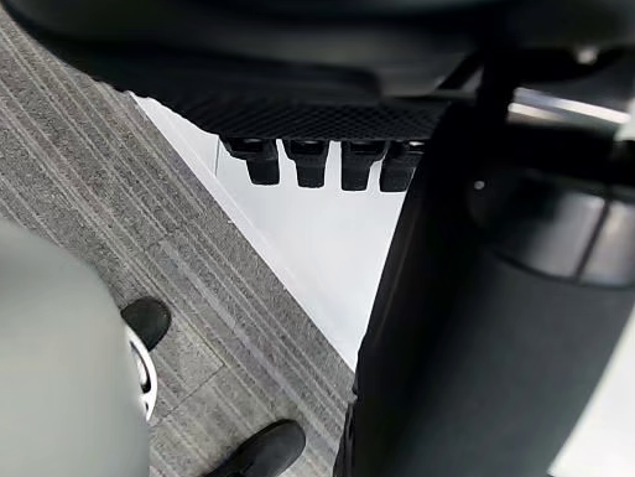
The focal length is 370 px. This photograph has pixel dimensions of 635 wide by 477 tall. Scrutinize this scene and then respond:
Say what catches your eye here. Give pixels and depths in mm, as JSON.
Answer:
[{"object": "grey striped floor", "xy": [67, 154], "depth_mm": 566}]

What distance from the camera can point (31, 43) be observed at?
0.568 metres

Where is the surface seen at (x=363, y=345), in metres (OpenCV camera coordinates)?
(0.008, 0.018, 0.061)

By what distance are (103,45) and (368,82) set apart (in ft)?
0.117

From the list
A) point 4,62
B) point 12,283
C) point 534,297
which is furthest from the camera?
point 4,62

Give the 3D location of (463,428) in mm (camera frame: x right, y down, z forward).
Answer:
(19, 25, 48)

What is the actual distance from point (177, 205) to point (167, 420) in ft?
1.061

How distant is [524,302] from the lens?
0.133ft

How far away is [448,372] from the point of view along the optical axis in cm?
4.6

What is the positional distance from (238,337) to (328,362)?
157 millimetres

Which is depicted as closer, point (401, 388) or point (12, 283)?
point (401, 388)

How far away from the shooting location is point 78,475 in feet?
0.412

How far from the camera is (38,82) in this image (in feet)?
1.851

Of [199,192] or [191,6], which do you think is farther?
[199,192]

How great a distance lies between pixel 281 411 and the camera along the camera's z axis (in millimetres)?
588

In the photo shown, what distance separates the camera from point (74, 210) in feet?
1.840

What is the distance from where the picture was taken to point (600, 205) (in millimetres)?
37

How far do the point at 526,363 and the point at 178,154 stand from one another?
62.9 cm
